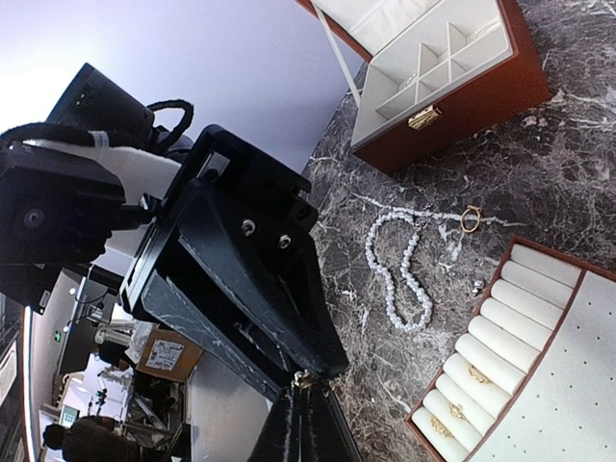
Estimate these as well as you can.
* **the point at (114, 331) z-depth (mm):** 1105
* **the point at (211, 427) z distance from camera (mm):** 592
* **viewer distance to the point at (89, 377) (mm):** 2759
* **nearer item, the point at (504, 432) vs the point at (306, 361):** point at (306, 361)
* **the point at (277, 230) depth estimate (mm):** 146
